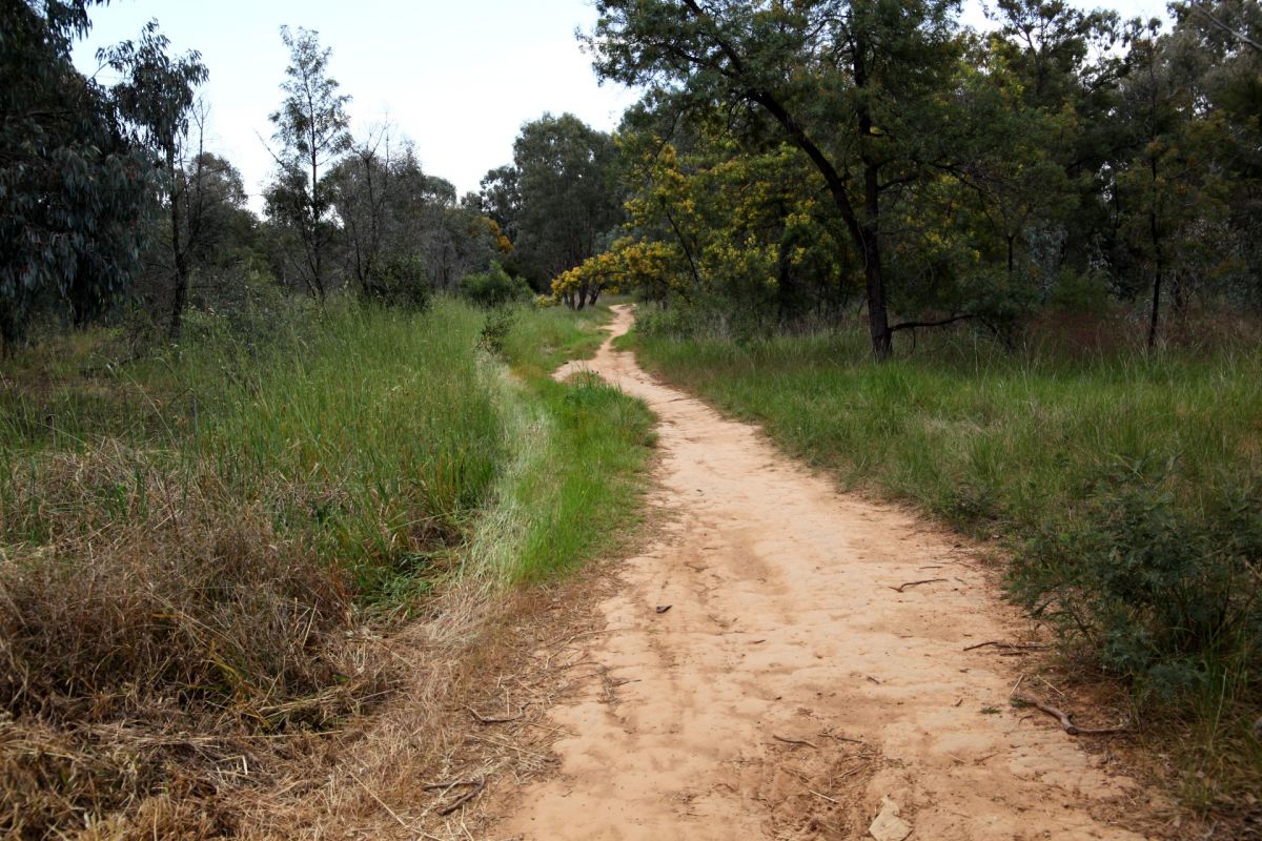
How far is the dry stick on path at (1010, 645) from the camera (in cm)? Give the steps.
Endpoints: (963, 647), (1047, 646)
Real size ~ 37.5 cm
Apparent size = sqrt((1047 - 963)**2 + (647 - 646)**2) = 84 px
Focal length ~ 810 px
Distance = focal length * real size / apparent size = 810 * 37.5 / 84 = 361.6 cm
